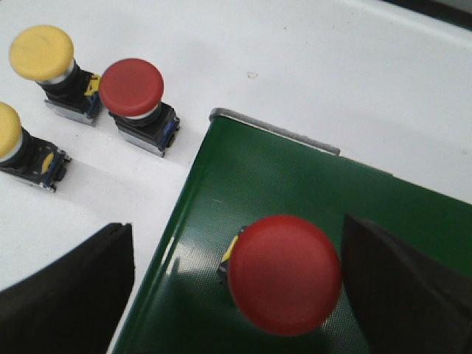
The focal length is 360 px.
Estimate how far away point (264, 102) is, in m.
0.301
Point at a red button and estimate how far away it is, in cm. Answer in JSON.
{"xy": [284, 268], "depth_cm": 11.3}
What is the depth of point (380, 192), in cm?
20.8
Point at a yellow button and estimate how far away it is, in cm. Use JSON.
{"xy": [41, 51], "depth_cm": 22.2}
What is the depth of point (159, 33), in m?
0.318
